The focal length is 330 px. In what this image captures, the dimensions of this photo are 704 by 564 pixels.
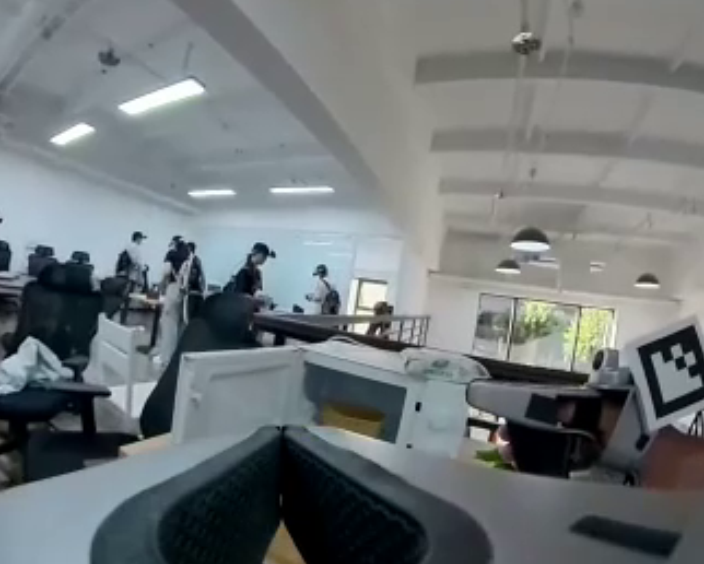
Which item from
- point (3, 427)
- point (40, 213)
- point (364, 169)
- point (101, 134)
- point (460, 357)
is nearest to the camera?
point (460, 357)

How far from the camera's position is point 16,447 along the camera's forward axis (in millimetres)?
1005

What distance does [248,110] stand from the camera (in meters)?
4.219

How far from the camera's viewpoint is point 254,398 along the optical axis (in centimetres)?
72.1

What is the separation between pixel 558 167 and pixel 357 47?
4.025 m

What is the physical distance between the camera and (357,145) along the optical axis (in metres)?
2.169

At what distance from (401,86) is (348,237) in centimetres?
285.3

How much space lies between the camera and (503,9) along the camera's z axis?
7.773 ft

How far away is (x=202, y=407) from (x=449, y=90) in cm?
423.1

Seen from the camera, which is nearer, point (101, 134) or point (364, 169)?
point (364, 169)

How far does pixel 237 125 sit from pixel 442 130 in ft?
10.273

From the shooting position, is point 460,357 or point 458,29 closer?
point 460,357

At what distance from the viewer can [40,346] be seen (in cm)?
123.0

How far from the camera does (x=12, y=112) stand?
291.0 cm

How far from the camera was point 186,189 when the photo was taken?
228.10 inches

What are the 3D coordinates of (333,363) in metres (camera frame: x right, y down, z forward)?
(-0.043, 0.208, 0.832)

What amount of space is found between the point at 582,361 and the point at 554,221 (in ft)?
8.167

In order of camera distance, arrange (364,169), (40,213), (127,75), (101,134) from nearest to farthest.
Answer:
(364,169), (127,75), (40,213), (101,134)

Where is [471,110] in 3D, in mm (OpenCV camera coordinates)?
(1616, -2186, 4013)

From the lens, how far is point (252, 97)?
12.762 ft

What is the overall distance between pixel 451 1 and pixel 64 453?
3919 millimetres

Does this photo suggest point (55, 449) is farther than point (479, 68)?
No

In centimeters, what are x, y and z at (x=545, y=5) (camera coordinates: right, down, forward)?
(176.3, -226.1, 218.3)
